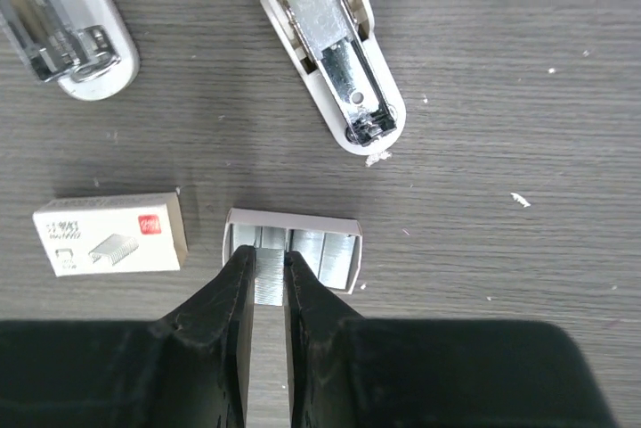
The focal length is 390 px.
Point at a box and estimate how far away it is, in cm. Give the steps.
Location: (109, 234)
Endpoints: (107, 196), (112, 273)
Size in the image = sqrt((112 - 107)^2 + (273 - 196)^2) = 77 px
Real size: about 3.2 cm
Depth = focal length * real size / size in the image = 390 * 3.2 / 77 = 16.2 cm
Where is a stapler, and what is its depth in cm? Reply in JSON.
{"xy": [98, 67], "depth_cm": 13.1}
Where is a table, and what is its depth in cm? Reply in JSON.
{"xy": [521, 107], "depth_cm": 14.4}
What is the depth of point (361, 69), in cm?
12.4
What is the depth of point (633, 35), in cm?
13.2
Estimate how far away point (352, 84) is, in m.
0.13
